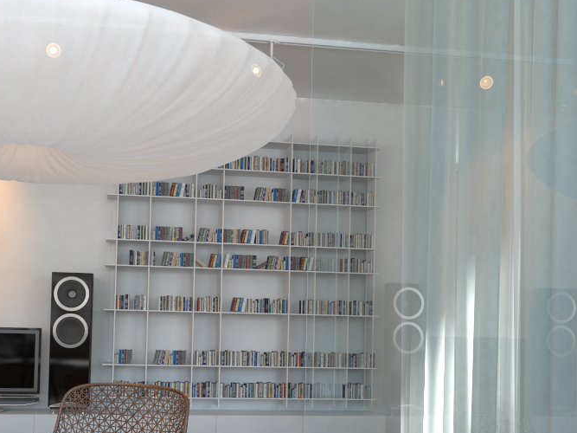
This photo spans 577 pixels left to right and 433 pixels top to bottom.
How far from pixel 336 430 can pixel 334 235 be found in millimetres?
829

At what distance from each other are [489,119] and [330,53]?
169 centimetres

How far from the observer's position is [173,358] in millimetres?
5524

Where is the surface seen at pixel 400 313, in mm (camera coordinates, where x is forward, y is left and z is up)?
(2493, -362, -317)

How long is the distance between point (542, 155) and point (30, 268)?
4.62 meters

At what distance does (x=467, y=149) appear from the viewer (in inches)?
82.3

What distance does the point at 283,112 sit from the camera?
6.77 ft

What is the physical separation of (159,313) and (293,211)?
1322 mm

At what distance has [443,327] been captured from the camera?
2160 mm

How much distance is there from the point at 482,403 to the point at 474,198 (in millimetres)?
523

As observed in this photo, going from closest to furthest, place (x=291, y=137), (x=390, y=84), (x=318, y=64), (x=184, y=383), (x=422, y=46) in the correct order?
1. (x=422, y=46)
2. (x=390, y=84)
3. (x=318, y=64)
4. (x=184, y=383)
5. (x=291, y=137)

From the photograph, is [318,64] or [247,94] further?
[318,64]

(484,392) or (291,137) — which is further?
(291,137)

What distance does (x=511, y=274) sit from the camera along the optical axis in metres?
1.81

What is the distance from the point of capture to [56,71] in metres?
1.56

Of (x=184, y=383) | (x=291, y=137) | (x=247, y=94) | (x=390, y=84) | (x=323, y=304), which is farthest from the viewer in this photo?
(x=291, y=137)

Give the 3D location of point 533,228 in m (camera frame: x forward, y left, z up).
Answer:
(1.73, -0.54, -0.03)

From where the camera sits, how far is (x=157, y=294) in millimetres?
5763

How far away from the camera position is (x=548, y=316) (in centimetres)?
165

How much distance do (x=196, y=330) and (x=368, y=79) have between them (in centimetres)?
330

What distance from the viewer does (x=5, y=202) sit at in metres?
5.61

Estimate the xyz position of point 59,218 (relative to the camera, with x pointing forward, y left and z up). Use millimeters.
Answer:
(5679, 1721, -14)

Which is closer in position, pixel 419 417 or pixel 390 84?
pixel 419 417
